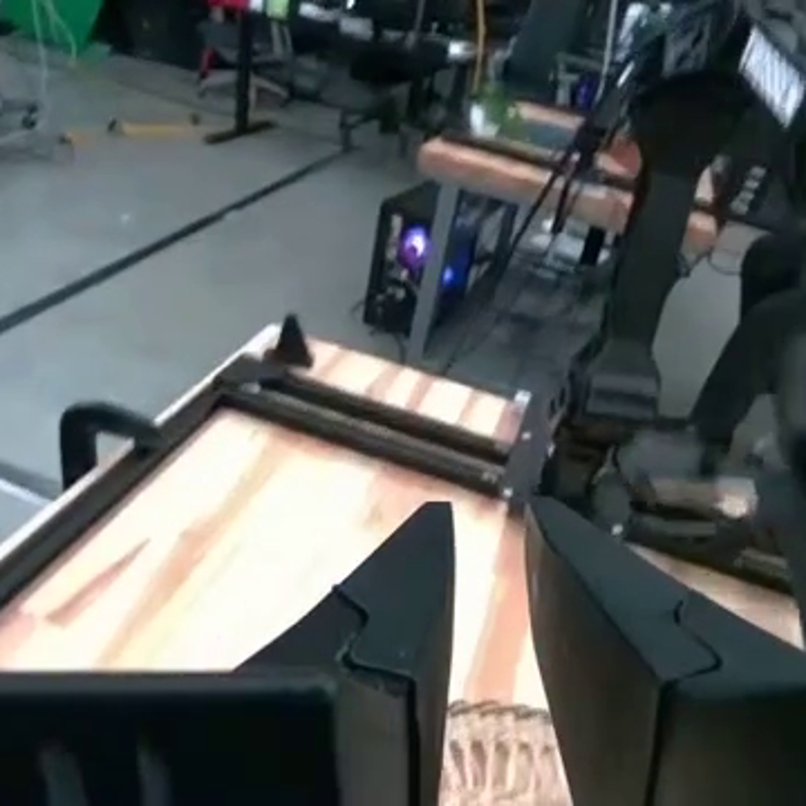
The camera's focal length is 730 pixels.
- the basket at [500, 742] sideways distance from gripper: Right by 3.8 cm.
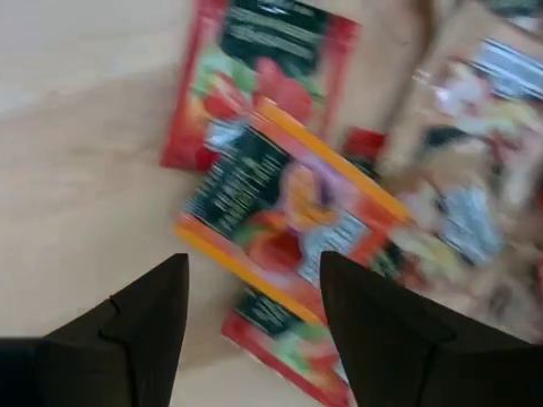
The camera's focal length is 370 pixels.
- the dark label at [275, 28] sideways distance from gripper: Right by 1.0 cm.
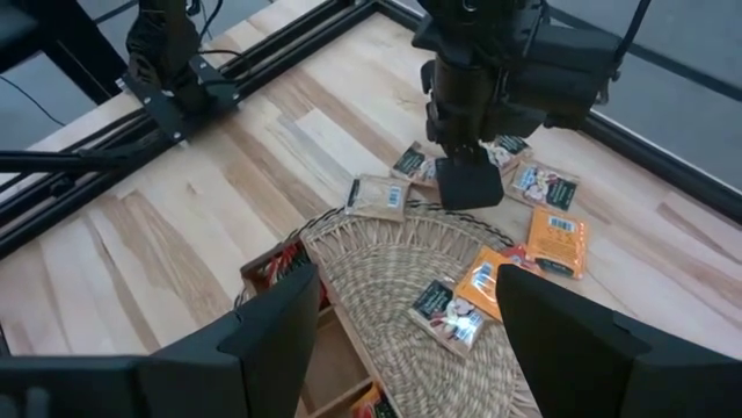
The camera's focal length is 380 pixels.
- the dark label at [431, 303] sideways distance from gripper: Right by 5.4 cm.
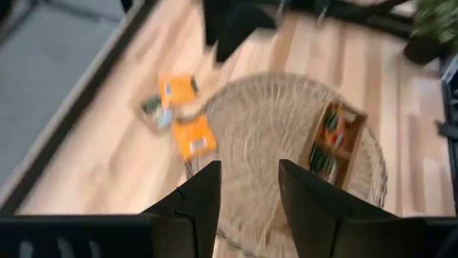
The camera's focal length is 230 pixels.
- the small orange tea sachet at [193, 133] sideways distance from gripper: Left by 8.3 cm.
